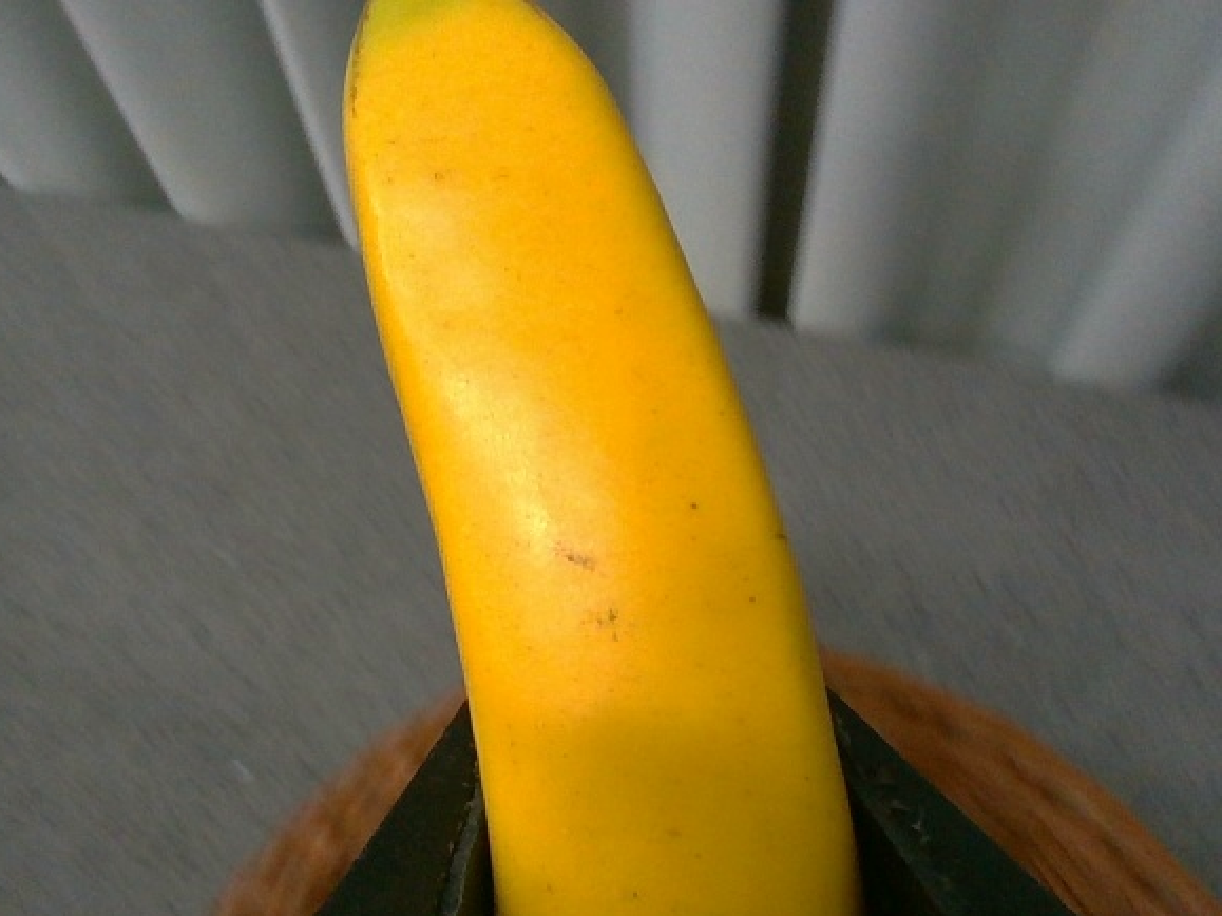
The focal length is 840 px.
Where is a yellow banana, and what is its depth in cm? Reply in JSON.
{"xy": [566, 530], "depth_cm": 7.3}
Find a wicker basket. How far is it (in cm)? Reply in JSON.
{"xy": [1009, 800], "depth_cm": 21.2}
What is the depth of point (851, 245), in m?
0.351
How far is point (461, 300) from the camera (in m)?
0.080
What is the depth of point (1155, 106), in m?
0.279
